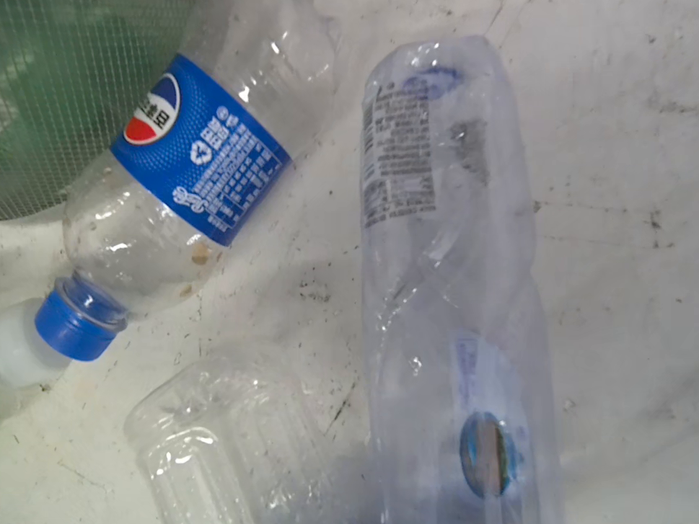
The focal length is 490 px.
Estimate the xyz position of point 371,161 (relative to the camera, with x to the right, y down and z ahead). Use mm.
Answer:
(6, -30, 162)

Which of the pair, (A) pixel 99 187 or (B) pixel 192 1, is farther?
(B) pixel 192 1

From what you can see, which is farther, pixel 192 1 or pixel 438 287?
pixel 192 1

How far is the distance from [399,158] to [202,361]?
11.9 cm

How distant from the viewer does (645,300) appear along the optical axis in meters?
0.19

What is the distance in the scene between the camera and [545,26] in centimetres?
20.8

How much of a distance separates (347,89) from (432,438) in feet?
0.46

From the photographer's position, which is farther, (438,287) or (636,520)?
(636,520)

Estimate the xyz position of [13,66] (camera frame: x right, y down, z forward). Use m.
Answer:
(-0.110, -0.060, 0.150)

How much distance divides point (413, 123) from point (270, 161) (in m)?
0.05

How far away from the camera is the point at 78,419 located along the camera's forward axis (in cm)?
21.4

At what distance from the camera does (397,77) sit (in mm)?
161

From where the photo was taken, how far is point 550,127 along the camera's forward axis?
0.20 metres

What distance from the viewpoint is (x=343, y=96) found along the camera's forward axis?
215mm

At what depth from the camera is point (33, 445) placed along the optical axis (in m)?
0.21

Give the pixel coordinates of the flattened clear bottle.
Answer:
(455,314)

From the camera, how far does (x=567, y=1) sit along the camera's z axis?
20.8cm

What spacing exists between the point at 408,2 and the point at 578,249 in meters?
0.12
